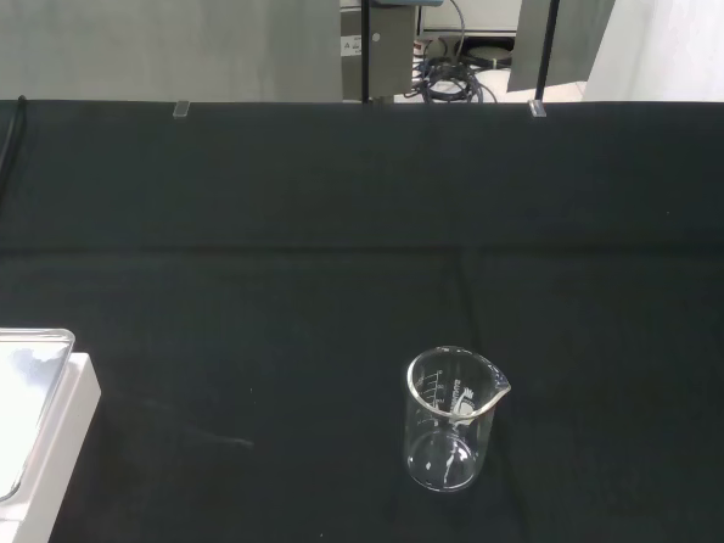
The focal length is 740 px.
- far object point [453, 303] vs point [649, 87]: point [649, 87]
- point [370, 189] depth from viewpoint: 0.90 m
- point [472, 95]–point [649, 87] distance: 0.73 m
